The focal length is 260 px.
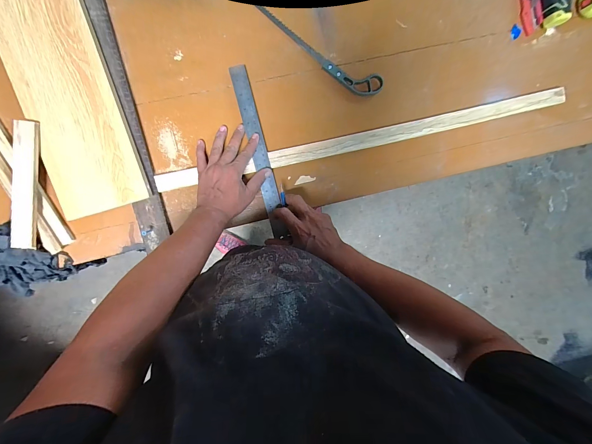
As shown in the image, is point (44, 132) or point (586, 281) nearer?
point (44, 132)

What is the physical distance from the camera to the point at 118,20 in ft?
1.44

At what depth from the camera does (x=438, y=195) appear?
53.09 inches

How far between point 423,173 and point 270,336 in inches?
18.06

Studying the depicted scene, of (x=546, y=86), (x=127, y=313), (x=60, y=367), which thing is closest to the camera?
(x=60, y=367)

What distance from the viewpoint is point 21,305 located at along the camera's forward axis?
1.13m

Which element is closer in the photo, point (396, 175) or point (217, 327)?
point (217, 327)

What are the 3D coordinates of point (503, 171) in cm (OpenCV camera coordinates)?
(106.6, -25.7, 134.2)

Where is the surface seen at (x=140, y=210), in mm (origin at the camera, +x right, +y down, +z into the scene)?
(-279, -21, 468)

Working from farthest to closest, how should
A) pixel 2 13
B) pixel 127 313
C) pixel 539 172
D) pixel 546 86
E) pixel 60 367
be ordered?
pixel 539 172 > pixel 546 86 > pixel 2 13 > pixel 127 313 > pixel 60 367

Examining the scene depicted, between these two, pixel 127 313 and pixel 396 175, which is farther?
pixel 396 175

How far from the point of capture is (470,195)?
1354 mm

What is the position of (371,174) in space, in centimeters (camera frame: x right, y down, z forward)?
(15.0, -9.4, 51.9)

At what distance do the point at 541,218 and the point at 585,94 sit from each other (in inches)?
45.25

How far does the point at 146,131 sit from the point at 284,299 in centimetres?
41.2

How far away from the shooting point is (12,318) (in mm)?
1116

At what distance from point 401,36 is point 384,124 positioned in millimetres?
166

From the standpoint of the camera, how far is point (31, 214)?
44.1 cm

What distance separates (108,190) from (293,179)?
32.3 cm

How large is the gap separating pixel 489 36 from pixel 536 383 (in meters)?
0.58

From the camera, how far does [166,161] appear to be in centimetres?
47.8

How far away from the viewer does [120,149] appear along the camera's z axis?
44.2 cm

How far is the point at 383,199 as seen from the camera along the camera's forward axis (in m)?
1.31
